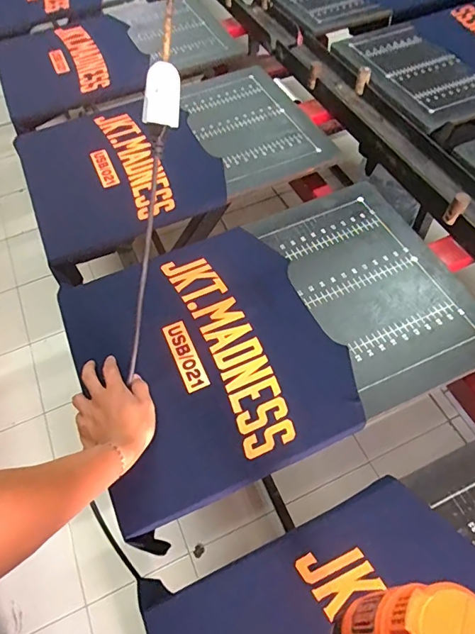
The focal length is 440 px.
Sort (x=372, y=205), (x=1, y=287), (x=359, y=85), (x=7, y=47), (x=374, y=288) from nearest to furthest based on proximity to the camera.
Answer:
1. (x=374, y=288)
2. (x=372, y=205)
3. (x=359, y=85)
4. (x=7, y=47)
5. (x=1, y=287)

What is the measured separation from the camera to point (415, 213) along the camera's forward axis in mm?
1833

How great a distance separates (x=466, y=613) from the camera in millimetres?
274

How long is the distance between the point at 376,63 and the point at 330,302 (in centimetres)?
73.0

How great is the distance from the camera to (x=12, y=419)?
162.0 centimetres

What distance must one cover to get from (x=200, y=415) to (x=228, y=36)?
1135 mm

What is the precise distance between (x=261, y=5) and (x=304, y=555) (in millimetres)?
1398

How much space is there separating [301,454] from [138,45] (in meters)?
1.219

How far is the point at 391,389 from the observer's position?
1.987ft

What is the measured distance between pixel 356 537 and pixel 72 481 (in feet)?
1.072

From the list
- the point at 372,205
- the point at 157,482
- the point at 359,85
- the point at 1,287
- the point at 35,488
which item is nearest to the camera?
the point at 35,488

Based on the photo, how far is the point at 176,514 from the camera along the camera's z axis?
53.3cm

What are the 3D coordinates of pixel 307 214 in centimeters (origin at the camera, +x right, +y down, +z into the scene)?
(12.8, -18.8, 79.7)

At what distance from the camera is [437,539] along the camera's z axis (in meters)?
0.503

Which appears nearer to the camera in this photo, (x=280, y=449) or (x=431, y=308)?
(x=280, y=449)

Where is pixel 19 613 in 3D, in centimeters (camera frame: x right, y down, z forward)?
(-63.2, 85.9, 126.1)

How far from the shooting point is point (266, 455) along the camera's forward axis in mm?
565

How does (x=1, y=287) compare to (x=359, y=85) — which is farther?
(x=1, y=287)

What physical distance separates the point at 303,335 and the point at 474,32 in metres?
1.063

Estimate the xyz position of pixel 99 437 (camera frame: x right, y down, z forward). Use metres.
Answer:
(-0.174, 0.151, 0.549)

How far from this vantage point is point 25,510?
1.195 feet

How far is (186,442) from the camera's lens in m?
0.582

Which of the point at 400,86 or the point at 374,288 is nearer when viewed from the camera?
the point at 374,288
